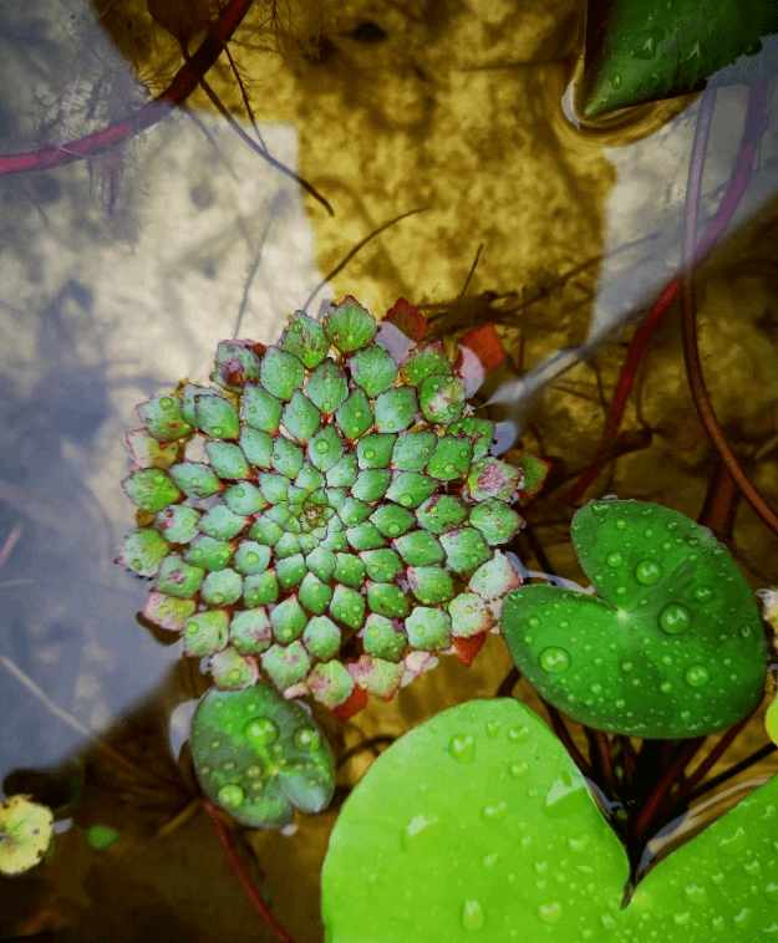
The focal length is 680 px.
If I drew a straight line from the spiral leaf arrangement at <325, 509> to the heart-shaped lily pad at <644, 627>, how long would it be? -> The 3D distance between the spiral leaf arrangement at <325, 509> and the heart-shaped lily pad at <644, 627> comes to 9.7 cm.
Would a ruler show the spiral leaf arrangement as wider than 6 cm? Reply YES or NO. -> YES.
Please tell me the depth of the heart-shaped lily pad at <644, 627> as seen from the camera. -> The range from the camera to the heart-shaped lily pad at <644, 627> is 19.1 cm.
Width across the heart-shaped lily pad at <644, 627>, please. -> The breadth of the heart-shaped lily pad at <644, 627> is about 7.3 cm.
